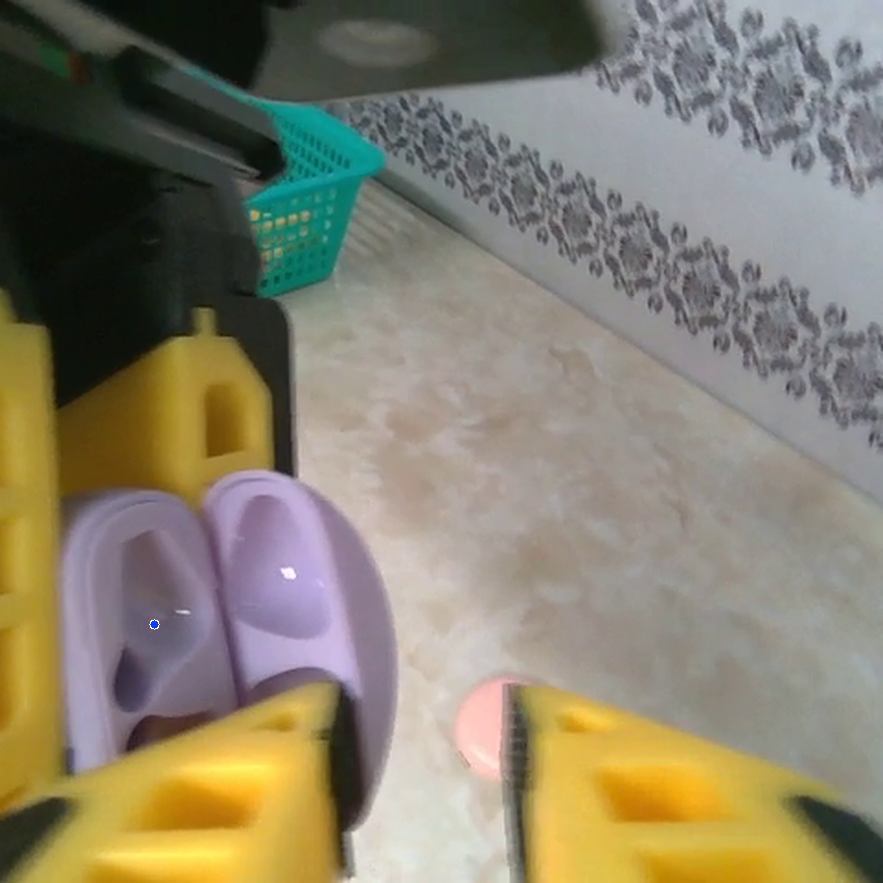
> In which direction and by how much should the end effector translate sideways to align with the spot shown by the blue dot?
3.4 cm left
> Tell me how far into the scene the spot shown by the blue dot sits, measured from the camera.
8.6 cm
